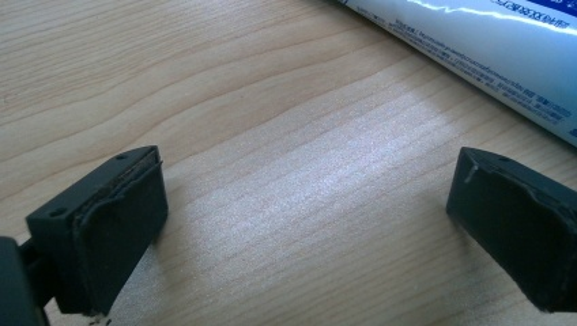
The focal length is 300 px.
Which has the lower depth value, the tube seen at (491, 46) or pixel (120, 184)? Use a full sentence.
In the depth comparison of the tube seen at (491, 46) and pixel (120, 184), the closer one is pixel (120, 184).

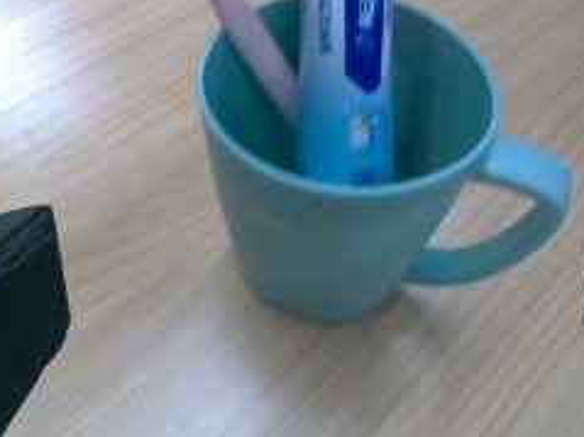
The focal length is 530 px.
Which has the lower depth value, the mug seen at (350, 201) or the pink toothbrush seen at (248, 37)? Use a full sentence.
In the depth comparison of the mug seen at (350, 201) and the pink toothbrush seen at (248, 37), the closer one is the mug.

